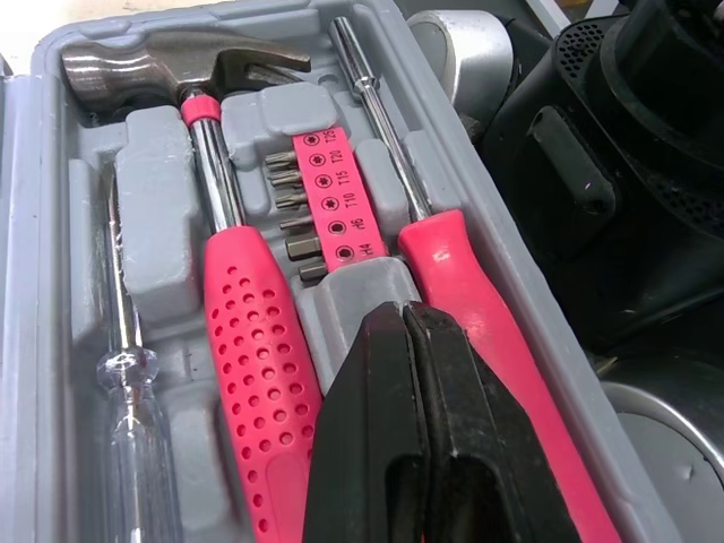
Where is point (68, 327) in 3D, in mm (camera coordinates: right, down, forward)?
(-65, 12, 95)

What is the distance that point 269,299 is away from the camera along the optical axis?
10.1cm

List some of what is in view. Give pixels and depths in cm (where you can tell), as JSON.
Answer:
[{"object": "slim clear-handled screwdriver", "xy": [130, 375]}, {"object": "pink-handled screwdriver", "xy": [453, 259], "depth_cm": 10.9}]

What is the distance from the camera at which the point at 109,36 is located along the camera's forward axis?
13.6 centimetres

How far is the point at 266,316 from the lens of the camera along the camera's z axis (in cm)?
9.9

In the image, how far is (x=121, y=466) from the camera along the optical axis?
90 mm

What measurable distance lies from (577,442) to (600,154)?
9.3 cm

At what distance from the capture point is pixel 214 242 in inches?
4.21

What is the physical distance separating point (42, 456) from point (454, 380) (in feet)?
0.26

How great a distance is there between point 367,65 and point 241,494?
130mm

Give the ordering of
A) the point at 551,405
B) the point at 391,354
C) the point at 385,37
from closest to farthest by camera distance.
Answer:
the point at 391,354, the point at 551,405, the point at 385,37

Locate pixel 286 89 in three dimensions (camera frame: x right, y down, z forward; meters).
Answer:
(-0.023, -0.055, 0.131)

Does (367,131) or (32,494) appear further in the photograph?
(367,131)

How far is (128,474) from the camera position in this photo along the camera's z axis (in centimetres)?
8.9

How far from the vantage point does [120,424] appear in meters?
0.09

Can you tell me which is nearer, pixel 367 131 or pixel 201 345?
pixel 201 345

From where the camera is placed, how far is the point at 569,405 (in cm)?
9.9
